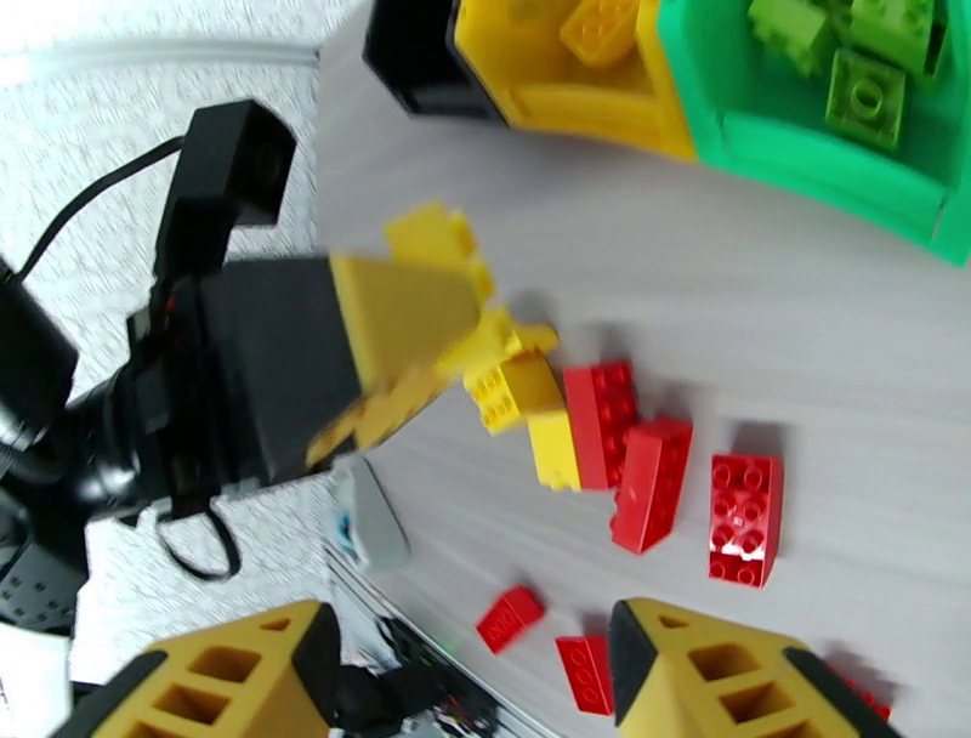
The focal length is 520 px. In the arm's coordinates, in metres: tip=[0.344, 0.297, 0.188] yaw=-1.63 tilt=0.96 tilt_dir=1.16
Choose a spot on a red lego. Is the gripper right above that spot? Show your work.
Red lego: at (601, 398)
Spot straight below the gripper: (798, 439)
Offset right in the picture: about -0.096 m
Offset up in the picture: about 0.006 m
Picture right, in the arm's axes = (cos(yaw), sin(yaw)) = (cos(-1.63), sin(-1.63)) = (-0.059, -0.998)
Picture up, in the arm's axes = (-sin(yaw), cos(yaw)) = (0.998, -0.059)
Move = offset right * picture right + offset up * picture up = -0.096 * (-0.059, -0.998) + 0.006 * (0.998, -0.059) = (0.012, 0.095) m
New position = tip + move = (0.344, 0.297) + (0.012, 0.095) = (0.356, 0.392) m
Length of the move = sqrt(0.012^2 + 0.095^2) = 0.096 m
Lined up (within 0.02 m)? 0.096 >= 0.02, so no
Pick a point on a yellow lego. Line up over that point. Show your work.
Yellow lego: at (551, 436)
Spot straight below the gripper: (798, 439)
Offset right in the picture: about -0.125 m
Offset up in the picture: about -0.018 m
Picture right, in the arm's axes = (cos(yaw), sin(yaw)) = (cos(-1.63), sin(-1.63)) = (-0.059, -0.998)
Picture up, in the arm's axes = (-sin(yaw), cos(yaw)) = (0.998, -0.059)
Move = offset right * picture right + offset up * picture up = -0.125 * (-0.059, -0.998) + (-0.018) * (0.998, -0.059) = (-0.011, 0.126) m
New position = tip + move = (0.344, 0.297) + (-0.011, 0.126) = (0.333, 0.423) m
Length of the move = sqrt((-0.011)^2 + 0.126^2) = 0.126 m
Already lined up (within 0.02 m)? 0.126 >= 0.02, so no
